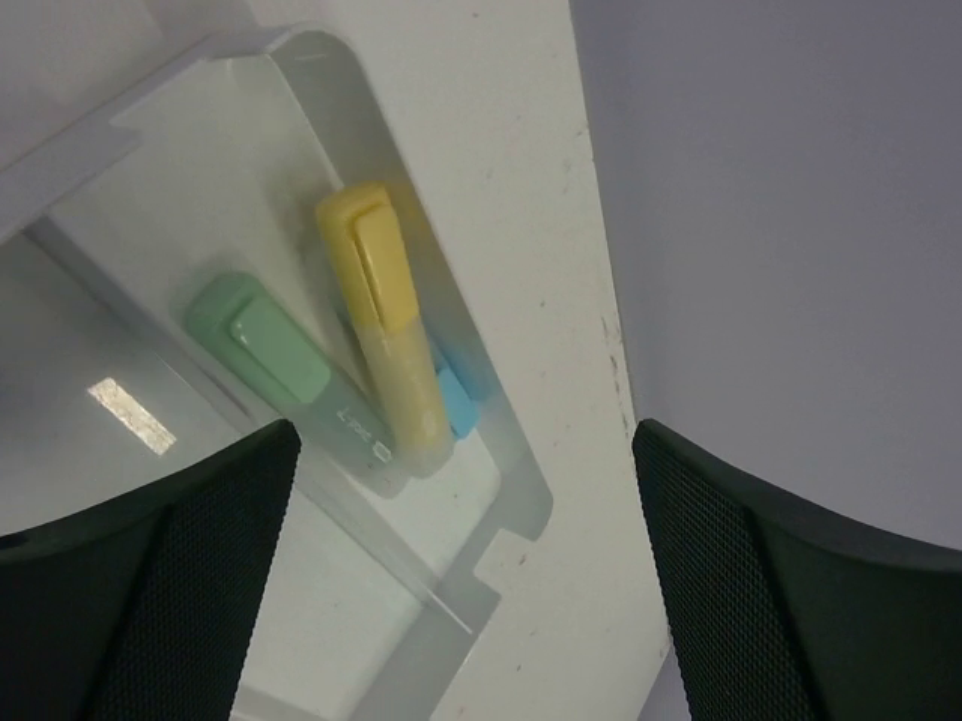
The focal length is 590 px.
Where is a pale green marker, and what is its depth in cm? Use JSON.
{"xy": [235, 319], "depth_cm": 16.2}
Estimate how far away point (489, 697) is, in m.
0.412
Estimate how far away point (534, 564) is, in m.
0.410
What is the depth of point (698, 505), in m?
0.110
